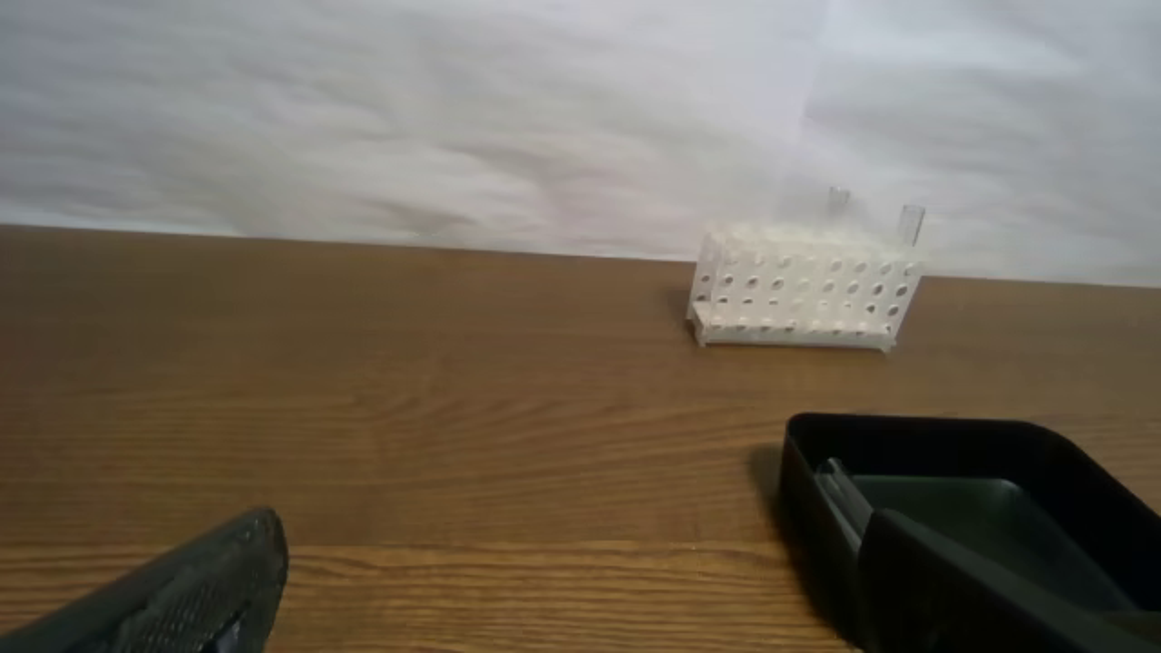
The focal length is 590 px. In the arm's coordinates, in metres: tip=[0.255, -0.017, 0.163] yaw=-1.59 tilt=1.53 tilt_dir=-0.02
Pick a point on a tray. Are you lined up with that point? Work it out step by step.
Tray: at (962, 499)
Spot straight below the gripper: below the picture
Gap right in the picture ≈ 0.256 m
Gap up in the picture ≈ 0.207 m
Picture right, in the arm's axes = (cos(yaw), sin(yaw)) = (cos(-1.59), sin(-1.59)) = (-0.019, -1.000)
Picture up, in the arm's axes = (-sin(yaw), cos(yaw)) = (1.000, -0.019)
Move = gap right * picture right + gap up * picture up = 0.256 * (-0.019, -1.000) + 0.207 * (1.000, -0.019) = (0.202, -0.260) m
New position = tip + move = (0.255, -0.017) + (0.202, -0.260) = (0.457, -0.277) m
Distance to move = sqrt(0.202^2 + (-0.260)^2) = 0.329 m
Lined up (within 0.02 m)? 0.329 >= 0.02, so no
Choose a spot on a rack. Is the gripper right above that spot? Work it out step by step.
Rack: at (802, 287)
Spot straight below the gripper: below the picture
Gap right in the picture ≈ 0.192 m
Gap up in the picture ≈ 0.379 m
Picture right, in the arm's axes = (cos(yaw), sin(yaw)) = (cos(-1.59), sin(-1.59)) = (-0.019, -1.000)
Picture up, in the arm's axes = (-sin(yaw), cos(yaw)) = (1.000, -0.019)
Move = gap right * picture right + gap up * picture up = 0.192 * (-0.019, -1.000) + 0.379 * (1.000, -0.019) = (0.375, -0.199) m
New position = tip + move = (0.255, -0.017) + (0.375, -0.199) = (0.630, -0.216) m
Distance to move = sqrt(0.375^2 + (-0.199)^2) = 0.425 m
Lined up (within 0.02 m)? 0.425 >= 0.02, so no
